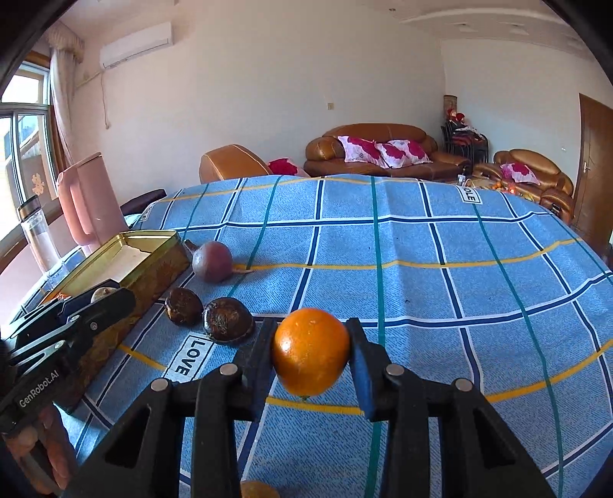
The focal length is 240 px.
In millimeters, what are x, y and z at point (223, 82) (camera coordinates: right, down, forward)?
(-888, -1869, 1772)

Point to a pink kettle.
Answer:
[89, 199]

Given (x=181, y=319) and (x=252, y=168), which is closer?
(x=181, y=319)

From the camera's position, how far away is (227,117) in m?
2.00

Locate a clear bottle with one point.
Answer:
(38, 233)

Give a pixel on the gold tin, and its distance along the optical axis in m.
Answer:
[153, 264], 0.240 m

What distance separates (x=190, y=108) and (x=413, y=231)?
2.53 meters

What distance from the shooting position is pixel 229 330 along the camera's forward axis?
0.579 ft

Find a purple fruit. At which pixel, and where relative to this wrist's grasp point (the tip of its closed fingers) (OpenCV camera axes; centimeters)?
(212, 261), offset (-10.8, -3.9, 11.6)

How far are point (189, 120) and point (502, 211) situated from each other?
8.466 feet

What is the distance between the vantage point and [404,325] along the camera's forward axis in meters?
0.18

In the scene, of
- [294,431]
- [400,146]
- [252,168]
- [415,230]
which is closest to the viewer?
[294,431]

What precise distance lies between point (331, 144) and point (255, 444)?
2577 mm

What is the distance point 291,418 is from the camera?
0.13m

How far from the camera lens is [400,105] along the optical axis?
269.5 cm

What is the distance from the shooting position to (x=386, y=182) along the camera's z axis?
32.4cm

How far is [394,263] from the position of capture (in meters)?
0.24

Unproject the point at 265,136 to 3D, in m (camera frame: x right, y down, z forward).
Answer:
(-0.477, -1.398, 2.281)

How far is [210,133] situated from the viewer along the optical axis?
2.02 meters

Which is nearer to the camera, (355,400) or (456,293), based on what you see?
(355,400)

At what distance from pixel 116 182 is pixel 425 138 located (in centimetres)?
398.1
